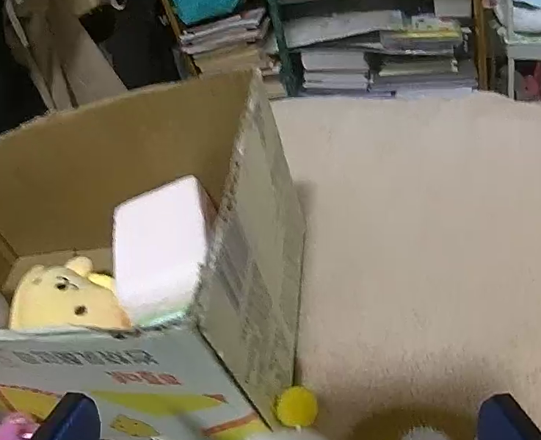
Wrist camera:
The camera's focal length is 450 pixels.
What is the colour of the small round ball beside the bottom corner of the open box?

Bright yellow

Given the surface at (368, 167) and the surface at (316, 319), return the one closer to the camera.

The surface at (316, 319), by the look of it.

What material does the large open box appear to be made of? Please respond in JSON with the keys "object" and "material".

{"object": "large open box", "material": "cardboard"}

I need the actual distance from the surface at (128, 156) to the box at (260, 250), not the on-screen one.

I'd say 12.2 centimetres.

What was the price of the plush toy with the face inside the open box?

The price of the plush toy cannot be determined from the photo.

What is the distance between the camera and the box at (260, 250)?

Its depth is about 17.6 centimetres.

